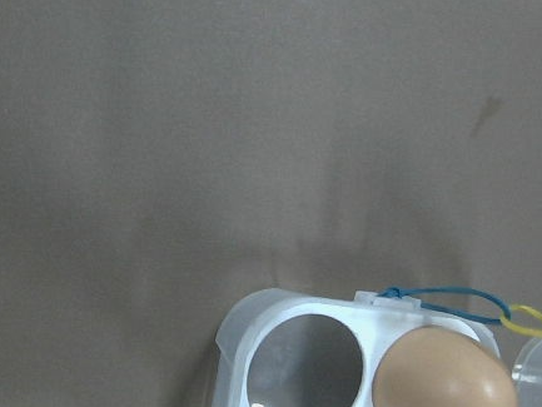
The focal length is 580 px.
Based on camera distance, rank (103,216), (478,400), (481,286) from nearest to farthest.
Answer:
(478,400) < (103,216) < (481,286)

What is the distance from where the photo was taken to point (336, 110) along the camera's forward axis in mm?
225

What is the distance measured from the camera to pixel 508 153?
0.832ft

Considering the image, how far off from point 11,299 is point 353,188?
5.00 inches

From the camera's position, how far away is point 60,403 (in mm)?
191

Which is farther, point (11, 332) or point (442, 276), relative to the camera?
point (442, 276)

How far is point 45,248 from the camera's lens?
0.622 feet

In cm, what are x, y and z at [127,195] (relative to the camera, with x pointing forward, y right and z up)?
(19.8, -4.8, 0.2)

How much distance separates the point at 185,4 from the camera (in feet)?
0.673

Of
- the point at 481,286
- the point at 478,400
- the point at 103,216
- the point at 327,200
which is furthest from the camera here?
the point at 481,286

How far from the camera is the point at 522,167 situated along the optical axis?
0.256 m

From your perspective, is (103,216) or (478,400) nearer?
(478,400)

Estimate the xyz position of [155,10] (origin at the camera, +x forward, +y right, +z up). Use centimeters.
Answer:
(20.2, -3.8, 6.4)

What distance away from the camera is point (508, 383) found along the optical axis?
0.181m

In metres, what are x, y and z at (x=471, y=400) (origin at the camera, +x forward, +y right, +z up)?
(0.176, 0.062, -0.061)

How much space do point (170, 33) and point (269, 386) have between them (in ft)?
0.424

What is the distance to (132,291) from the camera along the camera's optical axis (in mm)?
199

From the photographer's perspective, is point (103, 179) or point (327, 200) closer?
point (103, 179)

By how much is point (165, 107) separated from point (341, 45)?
2.82 inches

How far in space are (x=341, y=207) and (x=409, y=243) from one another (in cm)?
3.5

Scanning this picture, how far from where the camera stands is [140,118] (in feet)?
0.656

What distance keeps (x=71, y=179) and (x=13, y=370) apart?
0.064 metres
